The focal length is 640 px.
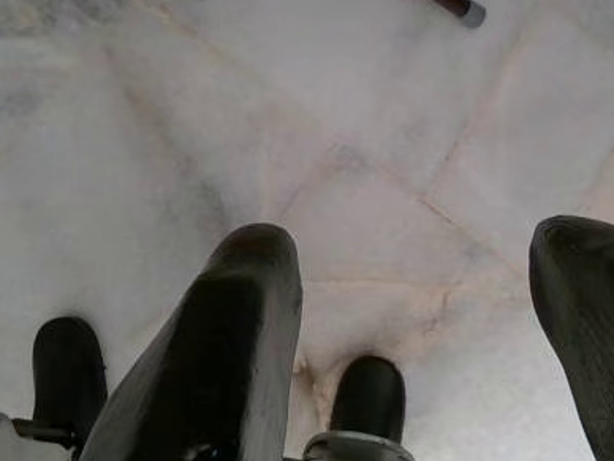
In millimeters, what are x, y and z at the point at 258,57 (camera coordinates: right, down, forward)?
(-53, -190, 705)

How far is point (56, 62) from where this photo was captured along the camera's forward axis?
73.4 centimetres

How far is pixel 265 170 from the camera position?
2.258 feet

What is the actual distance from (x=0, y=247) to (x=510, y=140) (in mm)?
557

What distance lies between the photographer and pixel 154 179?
2.303ft

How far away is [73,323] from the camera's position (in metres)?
0.684

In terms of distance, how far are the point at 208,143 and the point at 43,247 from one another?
20.8 centimetres

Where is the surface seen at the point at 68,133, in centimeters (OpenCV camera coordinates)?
(-26.2, -10.7, 72.0)

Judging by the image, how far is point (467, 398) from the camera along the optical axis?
0.633 metres

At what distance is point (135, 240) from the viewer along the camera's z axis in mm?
696

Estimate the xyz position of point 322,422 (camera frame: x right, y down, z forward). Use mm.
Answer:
(16, 191, 648)

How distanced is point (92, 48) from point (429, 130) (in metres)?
0.391

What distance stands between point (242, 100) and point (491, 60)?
27.3cm

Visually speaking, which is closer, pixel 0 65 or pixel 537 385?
pixel 537 385

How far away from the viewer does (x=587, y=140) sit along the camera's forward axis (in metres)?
0.649

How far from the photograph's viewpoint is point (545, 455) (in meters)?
0.618

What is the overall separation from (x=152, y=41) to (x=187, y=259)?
0.249m

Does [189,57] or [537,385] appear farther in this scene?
[189,57]

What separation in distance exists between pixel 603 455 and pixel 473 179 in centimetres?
59.2

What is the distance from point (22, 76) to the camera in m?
0.737
